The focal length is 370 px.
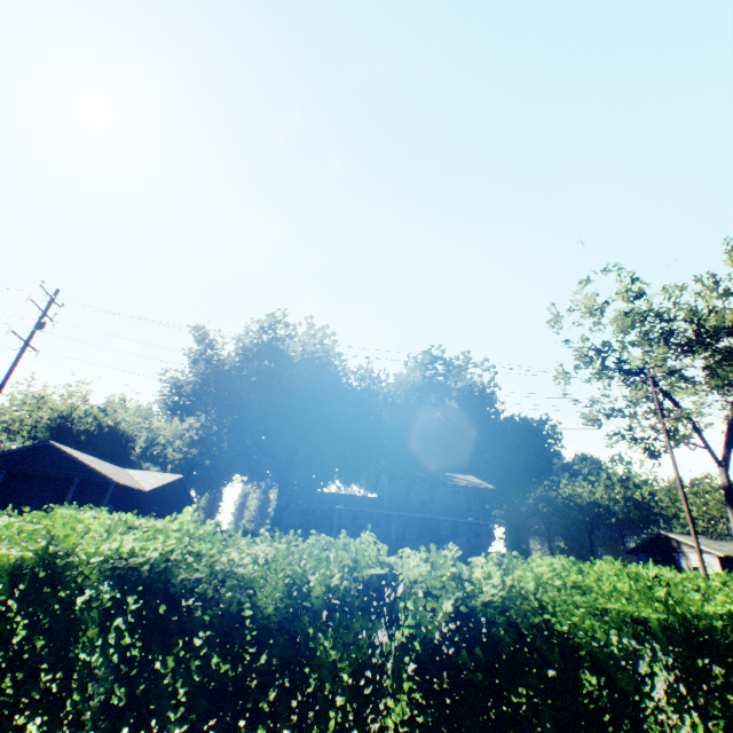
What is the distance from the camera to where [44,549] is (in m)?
2.46

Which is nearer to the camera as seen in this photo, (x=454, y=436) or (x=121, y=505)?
(x=121, y=505)

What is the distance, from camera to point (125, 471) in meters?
33.9

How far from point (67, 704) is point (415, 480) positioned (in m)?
36.6

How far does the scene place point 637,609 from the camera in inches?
101

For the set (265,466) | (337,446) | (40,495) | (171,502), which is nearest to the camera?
(40,495)

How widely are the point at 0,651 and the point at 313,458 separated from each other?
53.0 m

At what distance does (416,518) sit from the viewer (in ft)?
120

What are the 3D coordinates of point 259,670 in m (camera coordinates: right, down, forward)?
(-0.66, 1.87, 2.26)

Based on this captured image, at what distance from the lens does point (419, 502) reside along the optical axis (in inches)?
1463

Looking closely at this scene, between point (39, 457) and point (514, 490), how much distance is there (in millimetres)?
63747

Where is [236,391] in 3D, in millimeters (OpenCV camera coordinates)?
(-18699, 3542, 52719)

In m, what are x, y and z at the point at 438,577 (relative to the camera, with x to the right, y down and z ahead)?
(0.51, 1.50, 2.61)

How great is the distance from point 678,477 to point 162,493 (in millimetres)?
37265

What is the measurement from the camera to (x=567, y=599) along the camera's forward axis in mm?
2637

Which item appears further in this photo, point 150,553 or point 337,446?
point 337,446

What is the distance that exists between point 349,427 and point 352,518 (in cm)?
1933

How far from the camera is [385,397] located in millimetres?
64625

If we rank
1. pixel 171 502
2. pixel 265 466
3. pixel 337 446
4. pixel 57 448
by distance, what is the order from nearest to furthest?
pixel 57 448 → pixel 171 502 → pixel 337 446 → pixel 265 466

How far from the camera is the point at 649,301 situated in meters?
24.5

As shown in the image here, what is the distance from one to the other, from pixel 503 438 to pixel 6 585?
6249 centimetres

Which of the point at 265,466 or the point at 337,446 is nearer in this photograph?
the point at 337,446

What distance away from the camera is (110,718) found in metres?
2.07
